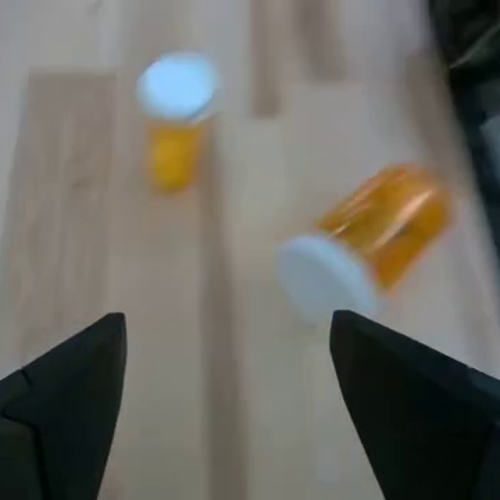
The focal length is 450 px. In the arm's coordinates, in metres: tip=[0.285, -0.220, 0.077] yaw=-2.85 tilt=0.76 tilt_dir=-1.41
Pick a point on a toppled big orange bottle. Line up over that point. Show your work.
Toppled big orange bottle: pixel (345, 263)
Where the gripper would land: (187, 382)
Gap right in the image ≈ 0.051 m
Gap up in the image ≈ 0.035 m
Image right, in the arm's axes = (cos(yaw), sin(yaw)) = (cos(-2.85), sin(-2.85)) = (-0.958, -0.287)
Image up, in the arm's axes = (-sin(yaw), cos(yaw)) = (0.287, -0.958)
Move = gap right × image right + gap up × image up = 0.051 × (-0.958, -0.287) + 0.035 × (0.287, -0.958) = (-0.039, -0.048) m
New position = tip + move = (0.285, -0.220) + (-0.039, -0.048) = (0.246, -0.268) m
Length of the move = √((-0.039)² + (-0.048)²) = 0.062 m
Lined up already (within 0.02 m)? 0.062 ≥ 0.02, so no
